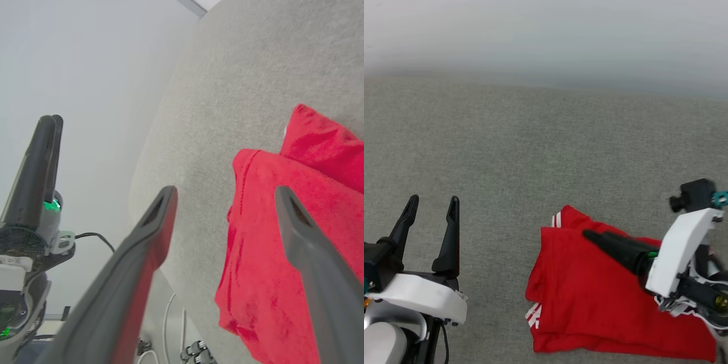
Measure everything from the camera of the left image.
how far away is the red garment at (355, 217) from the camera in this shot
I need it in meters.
0.125 m
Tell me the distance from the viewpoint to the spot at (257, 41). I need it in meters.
0.293 m
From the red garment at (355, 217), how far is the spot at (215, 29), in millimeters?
414 mm
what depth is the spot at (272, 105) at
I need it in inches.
9.0 in
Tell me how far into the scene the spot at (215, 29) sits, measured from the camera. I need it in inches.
16.6 in
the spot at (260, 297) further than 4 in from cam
Yes
